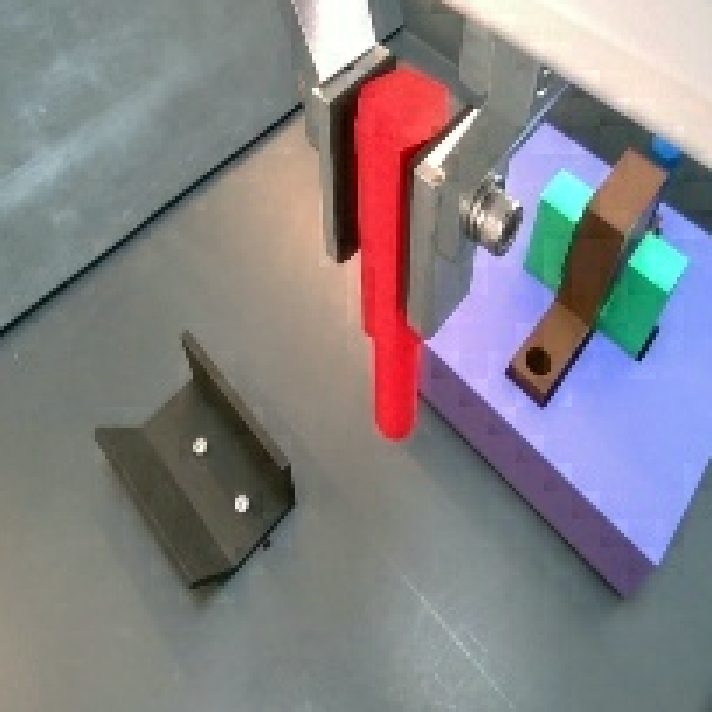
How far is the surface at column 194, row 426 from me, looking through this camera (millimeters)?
428 millimeters.
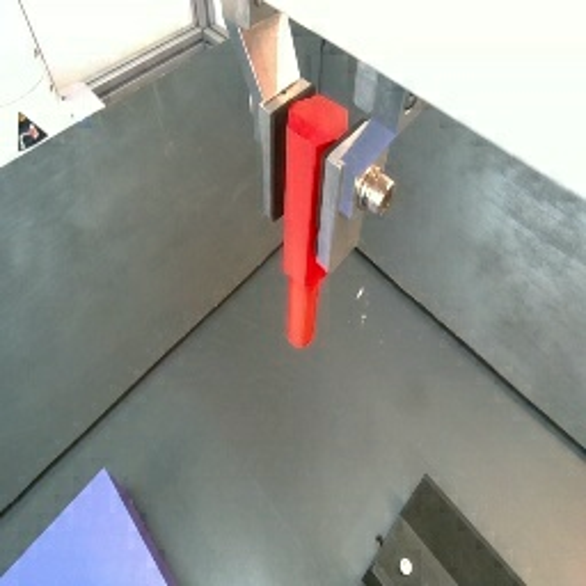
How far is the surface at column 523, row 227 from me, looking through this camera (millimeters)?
385 millimeters.
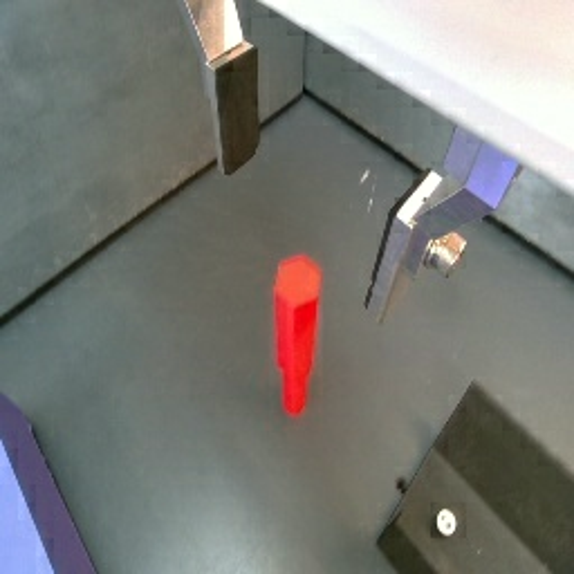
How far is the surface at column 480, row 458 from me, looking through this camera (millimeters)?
204 millimeters.
